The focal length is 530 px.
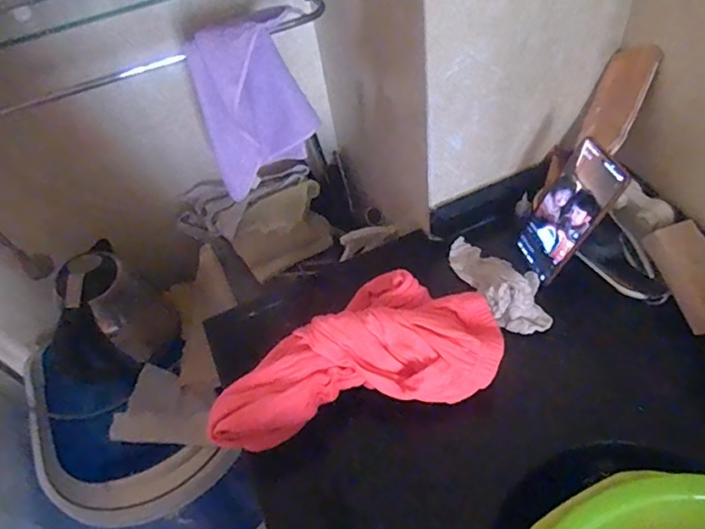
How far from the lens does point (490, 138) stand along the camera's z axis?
611 mm

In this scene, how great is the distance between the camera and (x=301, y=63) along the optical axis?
83.2cm

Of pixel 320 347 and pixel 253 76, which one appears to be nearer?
pixel 320 347

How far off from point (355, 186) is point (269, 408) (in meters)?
0.670

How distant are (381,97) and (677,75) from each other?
0.542 m

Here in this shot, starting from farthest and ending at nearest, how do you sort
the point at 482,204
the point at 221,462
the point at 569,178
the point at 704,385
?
the point at 221,462, the point at 482,204, the point at 569,178, the point at 704,385

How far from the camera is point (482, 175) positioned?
0.644 metres

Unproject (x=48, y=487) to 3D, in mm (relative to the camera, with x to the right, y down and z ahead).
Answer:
(-470, 345, 844)

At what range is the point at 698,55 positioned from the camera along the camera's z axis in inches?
19.81

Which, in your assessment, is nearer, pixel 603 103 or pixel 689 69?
pixel 689 69

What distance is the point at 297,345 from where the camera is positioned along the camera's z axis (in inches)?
20.57

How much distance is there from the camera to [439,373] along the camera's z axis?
1.626 feet

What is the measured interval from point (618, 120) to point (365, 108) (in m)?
0.501

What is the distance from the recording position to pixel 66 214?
0.936 meters

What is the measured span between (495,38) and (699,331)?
368 mm

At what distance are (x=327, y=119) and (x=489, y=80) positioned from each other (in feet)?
1.459

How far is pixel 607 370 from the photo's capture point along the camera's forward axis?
57.9 centimetres

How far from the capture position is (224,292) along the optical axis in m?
0.891

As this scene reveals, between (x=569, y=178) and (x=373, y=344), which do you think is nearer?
(x=373, y=344)

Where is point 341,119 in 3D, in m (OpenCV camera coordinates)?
(-0.021, -0.274, 0.996)

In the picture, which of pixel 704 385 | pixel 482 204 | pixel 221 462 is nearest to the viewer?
pixel 704 385

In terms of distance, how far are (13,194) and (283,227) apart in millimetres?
426

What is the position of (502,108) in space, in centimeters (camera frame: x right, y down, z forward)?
(17.0, -17.6, 58.7)
